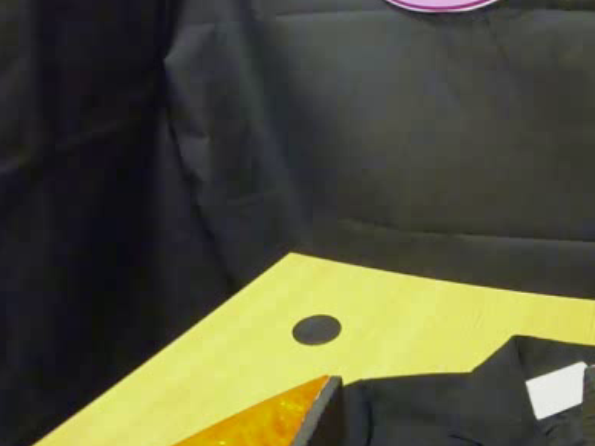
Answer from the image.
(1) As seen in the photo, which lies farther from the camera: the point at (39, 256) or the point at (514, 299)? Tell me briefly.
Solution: The point at (39, 256) is farther.
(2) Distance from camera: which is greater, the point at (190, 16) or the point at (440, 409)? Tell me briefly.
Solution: Probably the point at (190, 16).
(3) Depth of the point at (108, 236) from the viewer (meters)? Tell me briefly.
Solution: Estimated at 0.887 metres.
